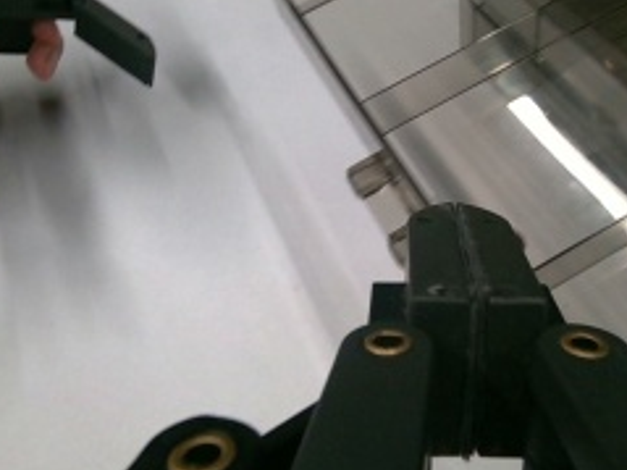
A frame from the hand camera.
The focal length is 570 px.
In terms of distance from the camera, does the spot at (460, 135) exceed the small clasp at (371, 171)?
yes

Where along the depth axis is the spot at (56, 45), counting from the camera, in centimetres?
28.0cm.

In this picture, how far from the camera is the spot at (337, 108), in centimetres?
Roughly 28.1cm.

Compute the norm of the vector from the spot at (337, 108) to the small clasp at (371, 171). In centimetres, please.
My estimate is 13.6cm.

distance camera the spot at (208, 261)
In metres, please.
Looks like 0.252m.

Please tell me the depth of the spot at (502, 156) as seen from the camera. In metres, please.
The camera is 0.242m from the spot at (502, 156).

